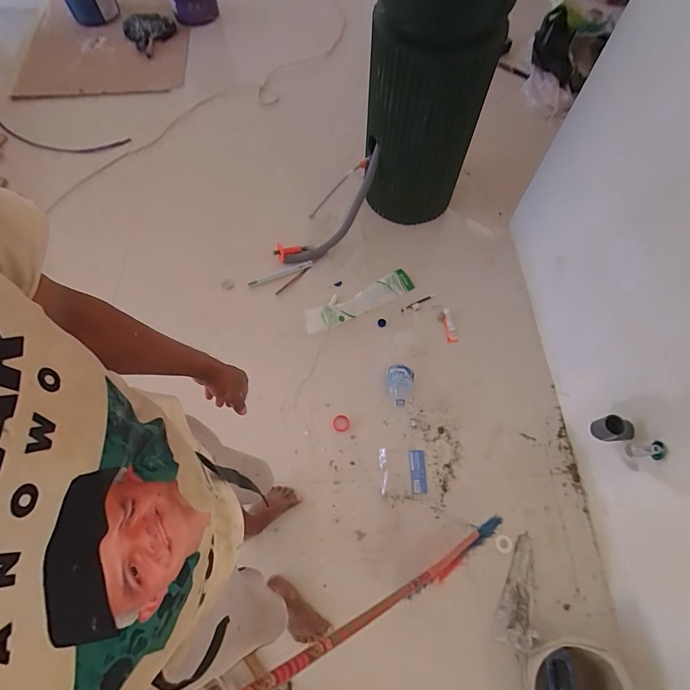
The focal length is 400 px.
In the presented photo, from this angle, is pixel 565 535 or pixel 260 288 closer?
pixel 565 535

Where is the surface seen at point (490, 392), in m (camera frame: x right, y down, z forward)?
(0.530, 0.175, 1.453)

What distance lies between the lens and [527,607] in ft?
3.820

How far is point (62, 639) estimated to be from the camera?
0.645 ft

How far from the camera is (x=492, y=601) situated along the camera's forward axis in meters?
1.176

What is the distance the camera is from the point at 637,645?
1.078m

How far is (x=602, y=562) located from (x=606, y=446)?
0.356 metres

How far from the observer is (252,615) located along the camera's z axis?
689 mm

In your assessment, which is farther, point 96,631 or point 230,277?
point 230,277

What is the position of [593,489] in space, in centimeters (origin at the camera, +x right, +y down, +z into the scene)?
(78.1, 45.5, 125.3)

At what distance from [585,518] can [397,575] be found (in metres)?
0.632

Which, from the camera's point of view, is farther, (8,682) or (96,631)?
(96,631)

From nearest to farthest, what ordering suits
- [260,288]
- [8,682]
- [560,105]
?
[8,682], [260,288], [560,105]

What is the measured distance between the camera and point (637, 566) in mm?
1128

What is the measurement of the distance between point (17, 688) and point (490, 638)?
1306mm

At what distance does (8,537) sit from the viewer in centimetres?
17.9

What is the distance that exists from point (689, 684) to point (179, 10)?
315.9cm

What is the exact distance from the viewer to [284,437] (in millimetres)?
1375

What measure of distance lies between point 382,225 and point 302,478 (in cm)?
109.3

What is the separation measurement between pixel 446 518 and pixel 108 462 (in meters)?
1.226

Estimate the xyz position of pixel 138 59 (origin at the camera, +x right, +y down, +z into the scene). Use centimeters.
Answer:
(-103.5, -143.4, 199.6)

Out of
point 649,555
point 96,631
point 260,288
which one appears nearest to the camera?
point 96,631

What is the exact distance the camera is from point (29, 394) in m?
0.200
